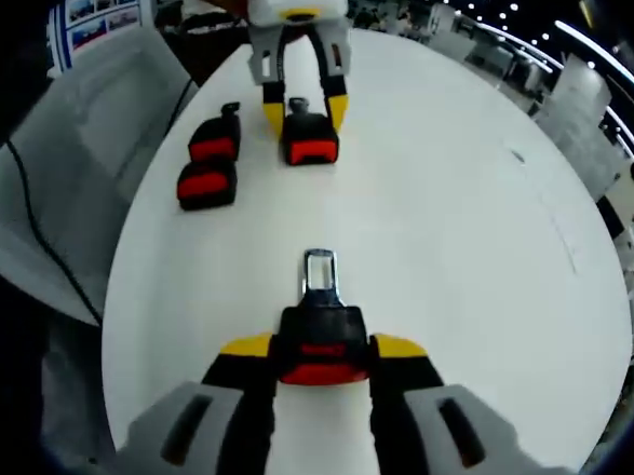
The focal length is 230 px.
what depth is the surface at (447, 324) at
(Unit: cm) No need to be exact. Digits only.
14

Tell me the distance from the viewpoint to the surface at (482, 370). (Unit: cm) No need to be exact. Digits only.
12

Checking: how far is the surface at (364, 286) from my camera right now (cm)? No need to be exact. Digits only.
16

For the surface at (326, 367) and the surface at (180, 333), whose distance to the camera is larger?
surface at (180, 333)

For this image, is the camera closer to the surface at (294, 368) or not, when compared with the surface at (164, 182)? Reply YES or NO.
YES

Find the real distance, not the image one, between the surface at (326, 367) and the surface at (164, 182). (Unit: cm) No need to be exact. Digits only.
23

